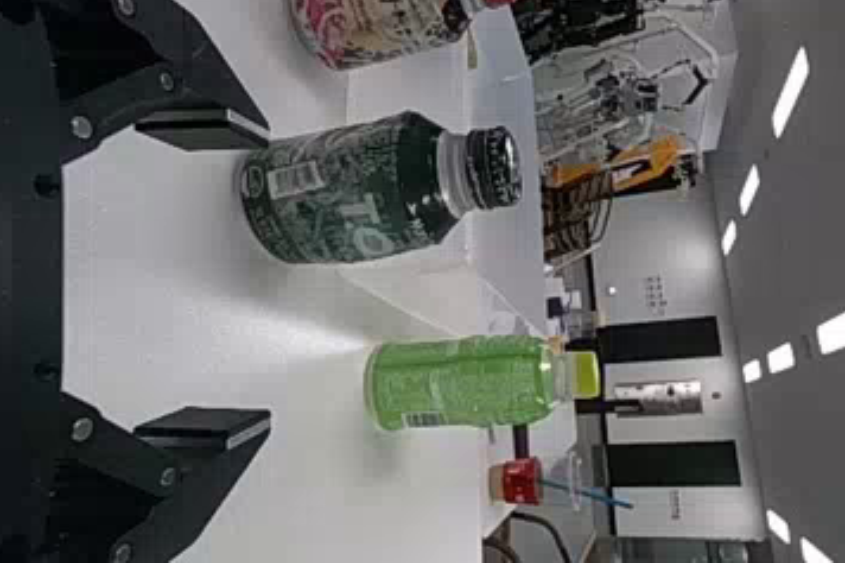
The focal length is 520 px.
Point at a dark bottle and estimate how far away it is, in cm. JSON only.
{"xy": [352, 191], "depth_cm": 23.0}
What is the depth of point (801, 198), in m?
5.213
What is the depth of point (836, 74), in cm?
416.1
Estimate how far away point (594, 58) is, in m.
4.302
